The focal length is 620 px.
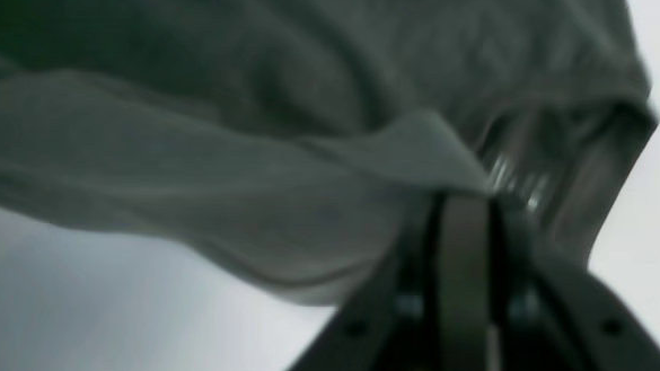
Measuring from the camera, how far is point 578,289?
3.34 inches

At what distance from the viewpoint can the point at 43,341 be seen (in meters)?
0.31

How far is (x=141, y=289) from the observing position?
1.050 feet

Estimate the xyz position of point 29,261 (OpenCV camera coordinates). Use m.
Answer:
(-0.135, 0.038, 0.328)

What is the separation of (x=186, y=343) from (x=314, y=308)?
0.06 meters

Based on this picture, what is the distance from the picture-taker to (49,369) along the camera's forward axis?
0.30 metres

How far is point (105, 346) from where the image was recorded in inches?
12.15

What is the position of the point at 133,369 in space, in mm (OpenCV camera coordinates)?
(-87, 85, 303)

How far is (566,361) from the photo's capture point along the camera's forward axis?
2.94 inches

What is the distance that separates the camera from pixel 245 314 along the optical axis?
31.2 centimetres

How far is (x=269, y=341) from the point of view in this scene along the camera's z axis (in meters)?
0.30

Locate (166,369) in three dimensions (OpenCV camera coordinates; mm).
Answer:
(-73, 86, 303)

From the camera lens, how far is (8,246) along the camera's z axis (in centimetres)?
33.0
